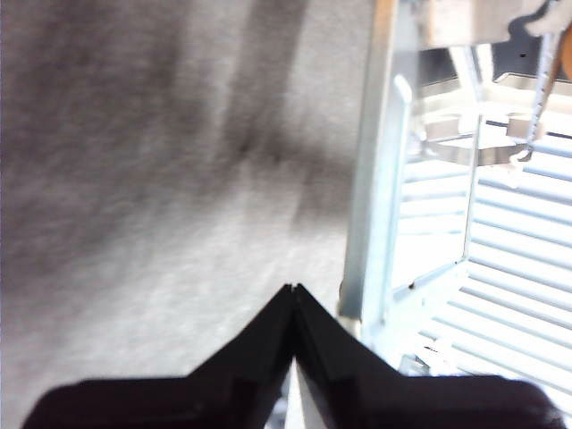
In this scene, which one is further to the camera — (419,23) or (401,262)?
(401,262)

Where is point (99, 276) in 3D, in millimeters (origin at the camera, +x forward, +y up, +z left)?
(122, -18, 58)

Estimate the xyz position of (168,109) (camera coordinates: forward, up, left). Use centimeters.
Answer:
(12.5, 3.3, 3.8)

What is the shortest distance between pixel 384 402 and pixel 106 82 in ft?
0.326

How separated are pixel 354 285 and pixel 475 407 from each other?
7.4cm

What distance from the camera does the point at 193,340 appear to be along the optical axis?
6.80 inches

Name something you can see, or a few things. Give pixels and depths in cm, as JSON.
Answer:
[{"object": "open door", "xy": [371, 179], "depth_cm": 12.7}]

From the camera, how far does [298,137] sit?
19.7cm

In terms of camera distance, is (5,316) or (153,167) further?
(153,167)

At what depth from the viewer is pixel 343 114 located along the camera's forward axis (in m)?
0.235

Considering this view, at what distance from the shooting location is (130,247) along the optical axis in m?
0.128

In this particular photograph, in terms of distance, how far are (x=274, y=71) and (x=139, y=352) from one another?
120 millimetres

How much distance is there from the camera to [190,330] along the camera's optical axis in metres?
0.169

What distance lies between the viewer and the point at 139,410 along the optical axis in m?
0.052

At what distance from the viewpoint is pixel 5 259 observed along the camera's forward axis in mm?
97

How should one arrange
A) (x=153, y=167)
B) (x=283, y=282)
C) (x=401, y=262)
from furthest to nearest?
1. (x=283, y=282)
2. (x=401, y=262)
3. (x=153, y=167)

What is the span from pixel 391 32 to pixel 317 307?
0.297ft

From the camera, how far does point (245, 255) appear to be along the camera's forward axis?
7.41 inches
